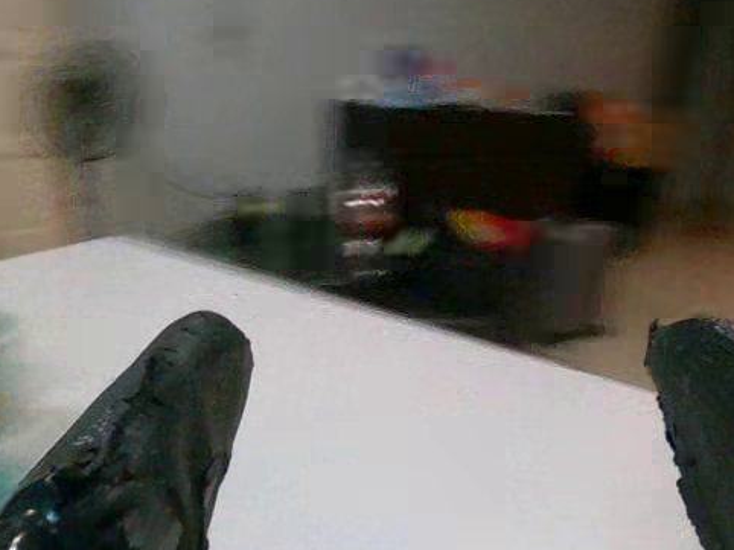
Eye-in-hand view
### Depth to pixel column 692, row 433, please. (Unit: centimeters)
approx. 8.3 centimeters

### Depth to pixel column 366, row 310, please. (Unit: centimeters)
approx. 73.4 centimeters

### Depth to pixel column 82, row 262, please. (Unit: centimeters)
approx. 86.1 centimeters

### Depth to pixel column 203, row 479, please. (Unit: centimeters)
approx. 8.0 centimeters

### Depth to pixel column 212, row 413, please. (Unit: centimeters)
approx. 8.4 centimeters

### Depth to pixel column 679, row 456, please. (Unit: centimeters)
approx. 8.8 centimeters

